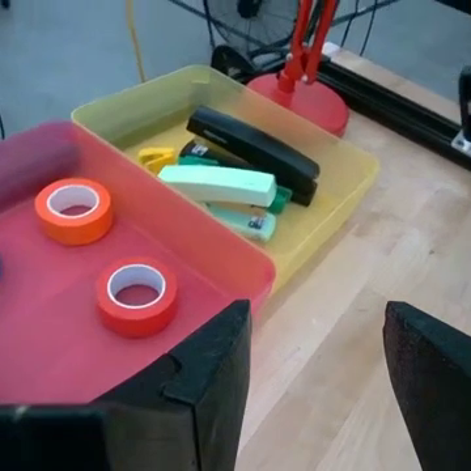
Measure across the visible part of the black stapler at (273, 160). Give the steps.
Physical size: about 15.2 cm
Opposite edges: (196, 109), (315, 189)
Size in pixels = sqrt((315 - 196)^2 + (189 - 109)^2) = 143 px
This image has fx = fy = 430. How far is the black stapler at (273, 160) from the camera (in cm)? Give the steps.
Depth = focal length * physical size / size in pixels = 430 * 15.2 / 143 = 45.7 cm
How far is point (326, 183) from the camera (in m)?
0.474
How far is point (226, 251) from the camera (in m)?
0.338
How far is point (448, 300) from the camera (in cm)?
41.1
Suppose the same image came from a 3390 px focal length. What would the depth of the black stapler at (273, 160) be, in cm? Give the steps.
Depth = focal length * physical size / size in pixels = 3390 * 15.2 / 143 = 360.3 cm
